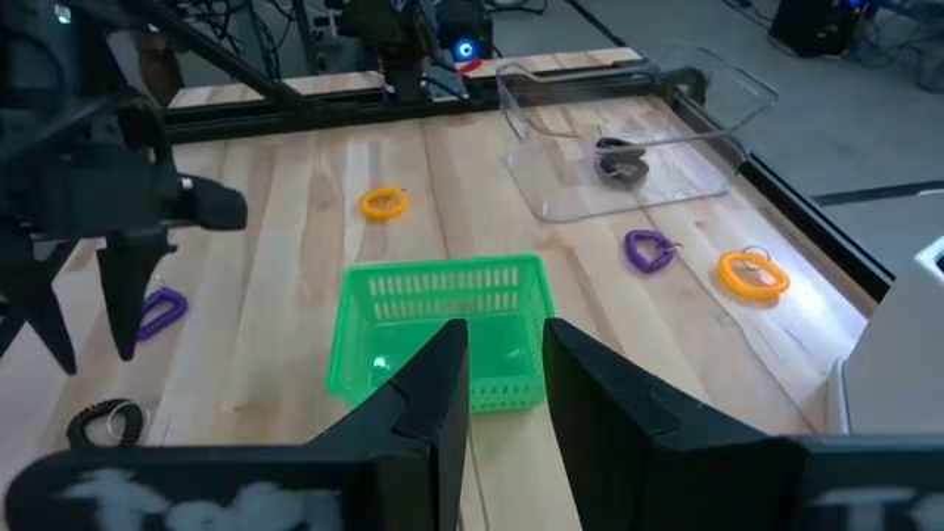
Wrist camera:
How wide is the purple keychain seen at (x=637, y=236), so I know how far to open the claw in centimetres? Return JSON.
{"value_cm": 4.6}
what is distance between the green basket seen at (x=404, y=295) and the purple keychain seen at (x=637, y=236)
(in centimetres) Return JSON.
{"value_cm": 23.8}
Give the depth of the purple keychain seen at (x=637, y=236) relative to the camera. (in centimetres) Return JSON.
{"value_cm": 46.9}
